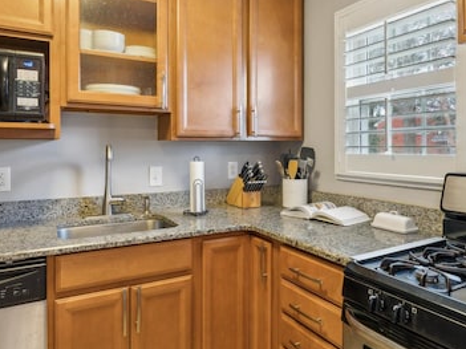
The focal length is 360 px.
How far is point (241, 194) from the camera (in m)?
2.246
